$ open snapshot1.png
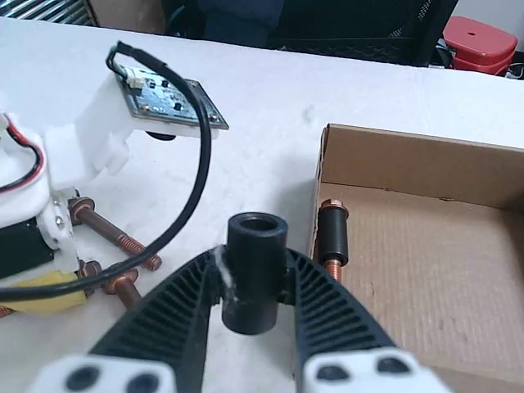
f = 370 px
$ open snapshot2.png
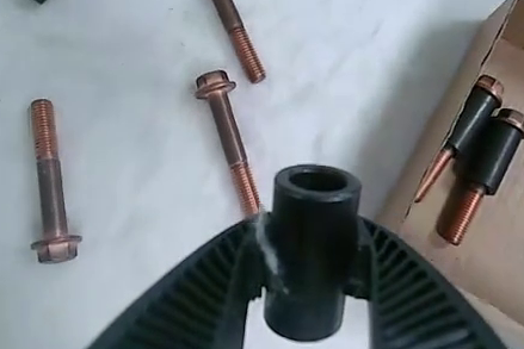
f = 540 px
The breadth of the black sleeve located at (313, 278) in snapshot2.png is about 0.9 in.
